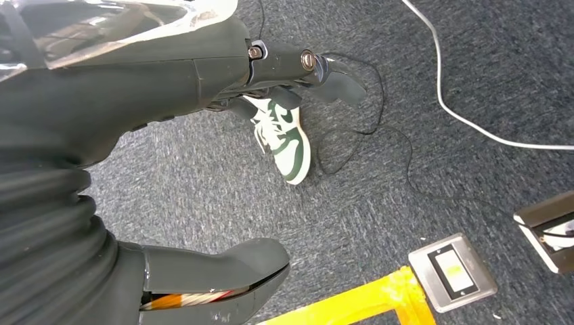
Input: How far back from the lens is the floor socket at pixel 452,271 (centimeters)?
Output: 56.9
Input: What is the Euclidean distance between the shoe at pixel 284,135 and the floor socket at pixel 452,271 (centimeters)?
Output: 44.4
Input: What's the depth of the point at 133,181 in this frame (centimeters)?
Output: 89.6
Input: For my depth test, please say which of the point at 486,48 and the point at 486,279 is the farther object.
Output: point at 486,48
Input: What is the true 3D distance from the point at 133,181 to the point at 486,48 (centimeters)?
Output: 104.5
